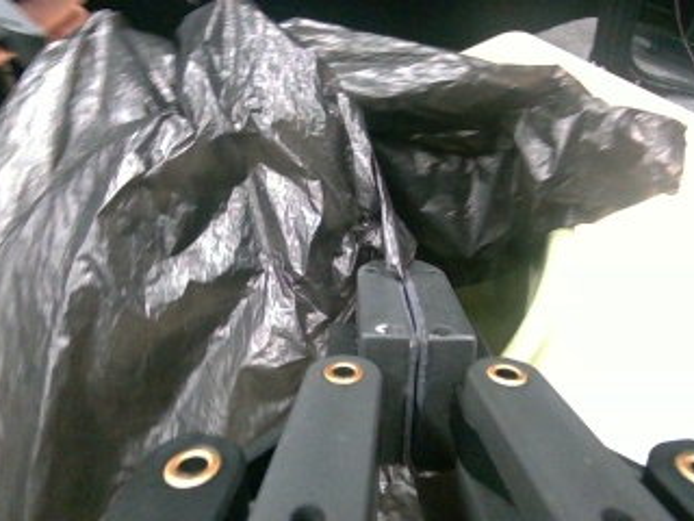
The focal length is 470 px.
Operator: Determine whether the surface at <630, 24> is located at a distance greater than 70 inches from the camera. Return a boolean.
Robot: False
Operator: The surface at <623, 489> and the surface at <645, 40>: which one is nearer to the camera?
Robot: The surface at <623, 489>.
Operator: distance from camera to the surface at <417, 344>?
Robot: 3.1 inches.
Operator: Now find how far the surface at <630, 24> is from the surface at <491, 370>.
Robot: 66.8 inches.
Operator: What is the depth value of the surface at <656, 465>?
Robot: 2.1 inches.
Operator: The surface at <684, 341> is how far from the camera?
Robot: 12.5 inches.
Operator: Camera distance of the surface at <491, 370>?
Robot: 2.8 inches.
